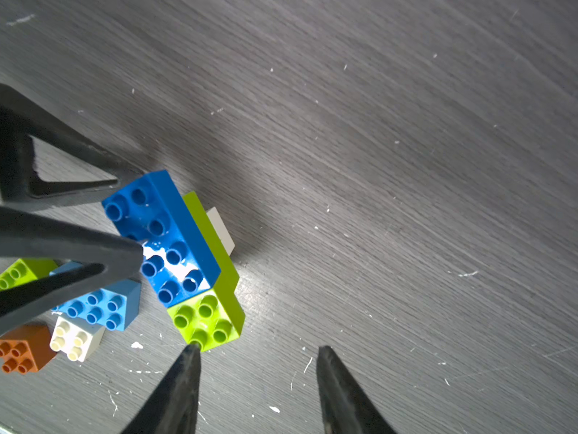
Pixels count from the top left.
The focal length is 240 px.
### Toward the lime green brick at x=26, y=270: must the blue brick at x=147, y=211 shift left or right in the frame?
left

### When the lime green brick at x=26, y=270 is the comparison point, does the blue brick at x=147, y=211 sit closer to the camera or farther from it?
closer

